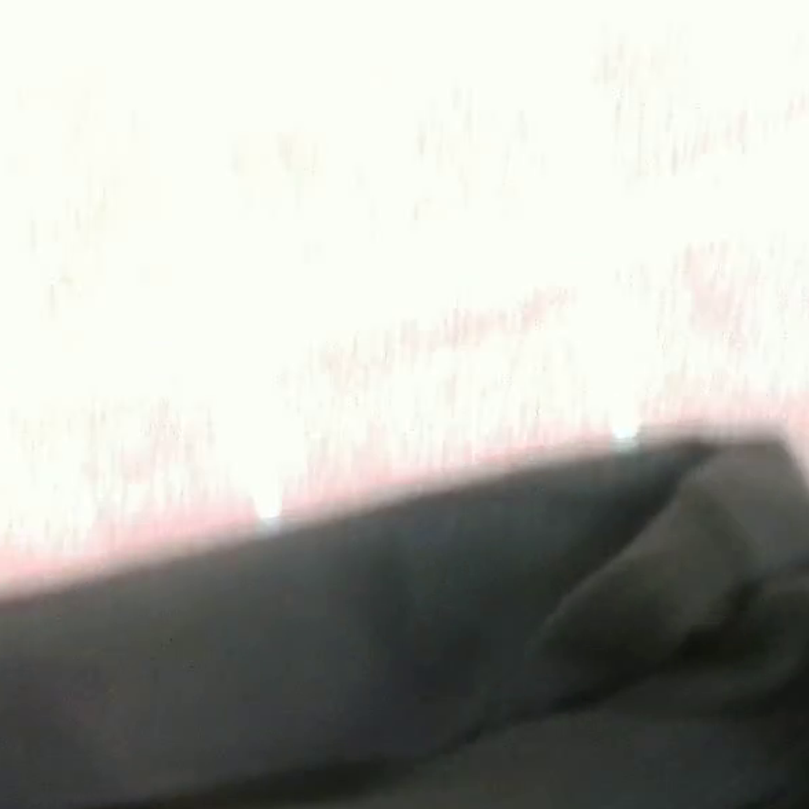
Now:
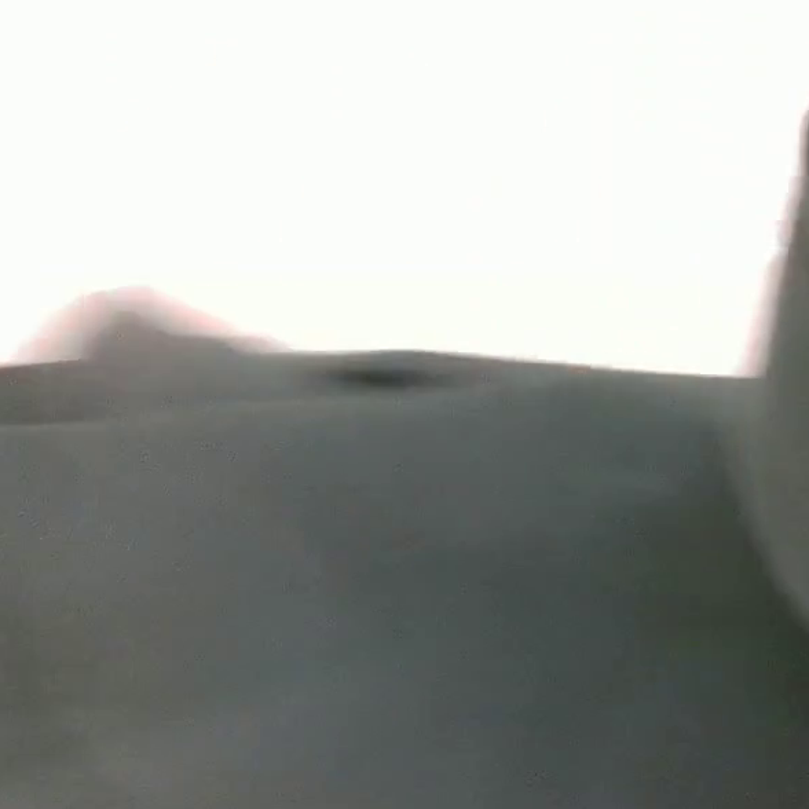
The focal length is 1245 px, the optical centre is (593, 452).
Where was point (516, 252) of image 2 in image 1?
[178, 184]
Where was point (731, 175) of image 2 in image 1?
[684, 5]
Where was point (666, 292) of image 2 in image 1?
[541, 285]
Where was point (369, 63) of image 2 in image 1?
out of view
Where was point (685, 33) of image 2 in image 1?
out of view
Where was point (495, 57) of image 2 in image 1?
out of view
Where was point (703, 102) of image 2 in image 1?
out of view
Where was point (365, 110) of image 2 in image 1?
out of view
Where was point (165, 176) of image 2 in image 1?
out of view
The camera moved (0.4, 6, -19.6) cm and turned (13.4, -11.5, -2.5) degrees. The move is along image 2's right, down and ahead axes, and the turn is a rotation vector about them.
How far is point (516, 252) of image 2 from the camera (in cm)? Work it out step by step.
Same point in image 1: (178, 184)
Lens distortion: small
With the camera's turn undone = (178, 184) rotated by (-13.4, 11.5, 2.5) degrees = (454, 474)
Disparity in y = 474 - 252 = 222 px
Pixels from centre = 474 - 452 = 22 px
Depth = (focal length * move down - pixels from centre * move ahead) / disparity = (1245 * 6 - 22 * (-19.6)) / 222 = (7470 - (-431.2)) / 222 = 7901.2 / 222 = 35.6 cm
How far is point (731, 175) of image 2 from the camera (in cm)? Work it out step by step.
Same point in image 1: (684, 5)
Lens distortion: small
With the camera's turn undone = (684, 5) rotated by (-13.4, 11.5, 2.5) degrees = (945, 314)
Disparity in x = 945 - 731 = 214 px
Pixels from centre = 945 - 593 = 352 px
Depth = (focal length * move right - pixels from centre * move ahead) / disparity = (1245 * 0.4 - 352 * (-19.6)) / 214 = (498 - (-6899.2)) / 214 = 7397.2 / 214 = 34.6 cm
